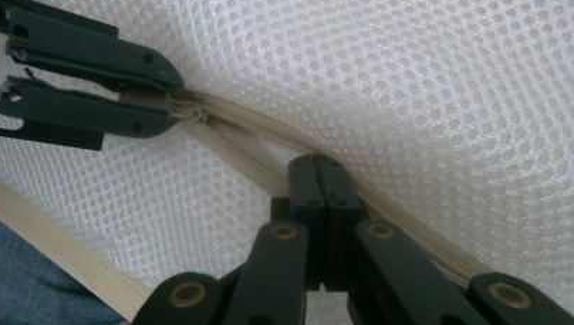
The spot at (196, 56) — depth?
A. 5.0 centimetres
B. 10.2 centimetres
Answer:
B. 10.2 centimetres
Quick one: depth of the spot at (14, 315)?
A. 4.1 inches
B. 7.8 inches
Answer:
B. 7.8 inches
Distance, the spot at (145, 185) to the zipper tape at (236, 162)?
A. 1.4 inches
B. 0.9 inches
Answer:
A. 1.4 inches
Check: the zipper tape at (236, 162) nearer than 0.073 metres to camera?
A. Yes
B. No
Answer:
B. No
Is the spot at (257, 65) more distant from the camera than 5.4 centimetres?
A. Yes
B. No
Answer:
A. Yes
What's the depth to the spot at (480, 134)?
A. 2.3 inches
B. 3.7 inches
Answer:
B. 3.7 inches
